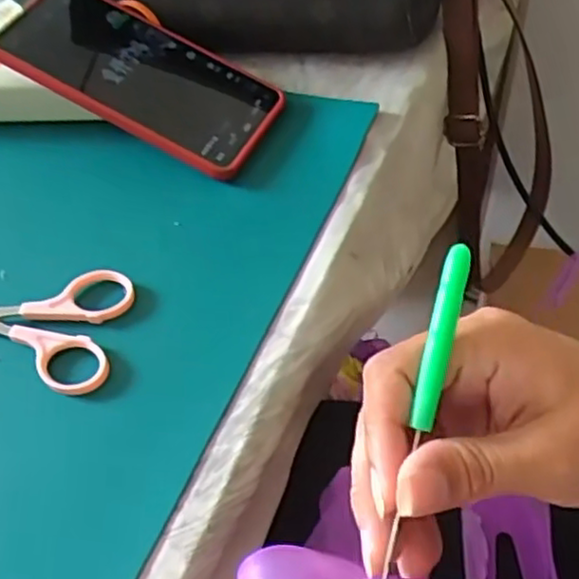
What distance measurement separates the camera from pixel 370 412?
234 millimetres

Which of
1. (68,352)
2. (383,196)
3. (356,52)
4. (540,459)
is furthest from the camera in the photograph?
(356,52)

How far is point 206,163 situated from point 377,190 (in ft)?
0.320

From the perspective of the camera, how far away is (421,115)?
437mm

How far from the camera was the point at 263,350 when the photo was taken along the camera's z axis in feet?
1.108

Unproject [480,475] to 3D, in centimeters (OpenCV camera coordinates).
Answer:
(6.1, 5.9, 22.5)

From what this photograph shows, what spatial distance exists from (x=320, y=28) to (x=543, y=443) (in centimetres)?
30.7

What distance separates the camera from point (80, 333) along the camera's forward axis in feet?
1.139

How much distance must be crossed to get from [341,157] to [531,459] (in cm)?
23.7

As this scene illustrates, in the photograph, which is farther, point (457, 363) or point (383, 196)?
point (383, 196)

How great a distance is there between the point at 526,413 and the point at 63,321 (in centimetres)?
22.7

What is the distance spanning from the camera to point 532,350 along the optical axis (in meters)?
0.236

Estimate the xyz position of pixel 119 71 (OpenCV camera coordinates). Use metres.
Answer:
(-0.101, -0.130, 0.418)

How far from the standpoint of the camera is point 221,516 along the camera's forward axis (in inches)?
11.64

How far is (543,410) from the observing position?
0.237 meters

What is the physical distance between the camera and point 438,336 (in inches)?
9.22

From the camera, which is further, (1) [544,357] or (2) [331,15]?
(2) [331,15]

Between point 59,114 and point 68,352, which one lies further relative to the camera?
point 59,114

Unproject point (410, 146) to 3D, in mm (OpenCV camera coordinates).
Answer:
(74, -87, 428)

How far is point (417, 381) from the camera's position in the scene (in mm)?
233

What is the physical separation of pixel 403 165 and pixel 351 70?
3.14 inches

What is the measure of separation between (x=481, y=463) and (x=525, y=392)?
3.0 centimetres

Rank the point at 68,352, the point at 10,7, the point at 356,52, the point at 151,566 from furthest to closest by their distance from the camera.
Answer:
1. the point at 10,7
2. the point at 356,52
3. the point at 68,352
4. the point at 151,566
